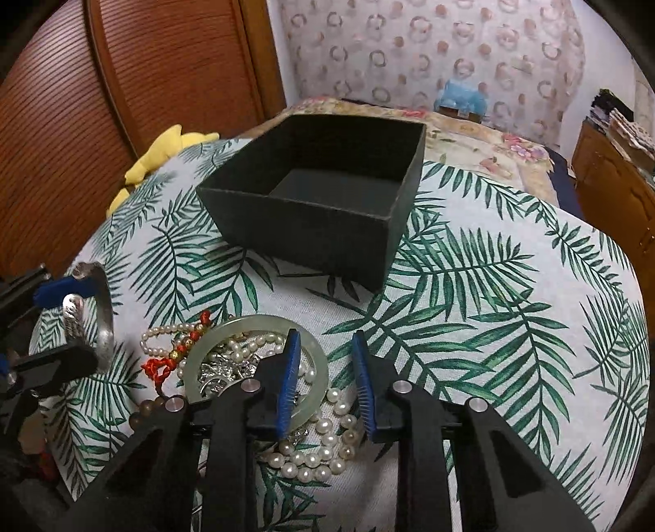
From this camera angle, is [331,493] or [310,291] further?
[310,291]

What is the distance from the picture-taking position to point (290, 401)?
0.080m

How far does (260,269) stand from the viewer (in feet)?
0.561

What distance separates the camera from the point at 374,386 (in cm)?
8.1

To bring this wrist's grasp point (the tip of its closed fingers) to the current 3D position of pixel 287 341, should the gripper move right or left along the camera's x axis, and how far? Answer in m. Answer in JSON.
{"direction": "left", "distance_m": 0.018}

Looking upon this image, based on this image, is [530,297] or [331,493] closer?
[331,493]

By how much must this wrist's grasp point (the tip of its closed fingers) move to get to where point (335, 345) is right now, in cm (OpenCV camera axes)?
(0.4, 0.1, 0.4)

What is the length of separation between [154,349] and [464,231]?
0.239 meters

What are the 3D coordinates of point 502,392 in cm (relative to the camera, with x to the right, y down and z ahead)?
(9.4, 6.2, 10.0)

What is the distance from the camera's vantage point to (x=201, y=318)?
149mm

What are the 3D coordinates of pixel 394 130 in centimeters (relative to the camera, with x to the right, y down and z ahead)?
(5.6, -11.8, 17.5)

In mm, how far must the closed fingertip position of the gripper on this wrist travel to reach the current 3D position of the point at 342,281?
44

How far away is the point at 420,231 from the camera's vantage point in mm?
173

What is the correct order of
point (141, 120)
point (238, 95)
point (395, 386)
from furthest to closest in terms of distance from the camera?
point (238, 95) > point (141, 120) > point (395, 386)

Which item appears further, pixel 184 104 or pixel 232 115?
pixel 232 115

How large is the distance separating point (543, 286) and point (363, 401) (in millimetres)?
153

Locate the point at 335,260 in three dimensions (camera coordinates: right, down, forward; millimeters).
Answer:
(5, -9, 143)

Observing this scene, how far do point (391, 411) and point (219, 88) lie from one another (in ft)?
4.204

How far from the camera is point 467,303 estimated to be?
0.441 feet

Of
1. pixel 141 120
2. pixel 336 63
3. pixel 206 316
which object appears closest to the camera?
pixel 206 316

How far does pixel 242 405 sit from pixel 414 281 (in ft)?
0.393

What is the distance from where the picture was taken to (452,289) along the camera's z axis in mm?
142

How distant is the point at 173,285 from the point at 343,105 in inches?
52.76

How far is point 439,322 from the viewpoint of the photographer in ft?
0.430

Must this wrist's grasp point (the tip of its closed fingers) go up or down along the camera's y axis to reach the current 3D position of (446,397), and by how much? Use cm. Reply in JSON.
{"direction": "down", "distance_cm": 2.5}

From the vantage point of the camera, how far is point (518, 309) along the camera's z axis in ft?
0.411

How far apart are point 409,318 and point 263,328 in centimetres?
8.1
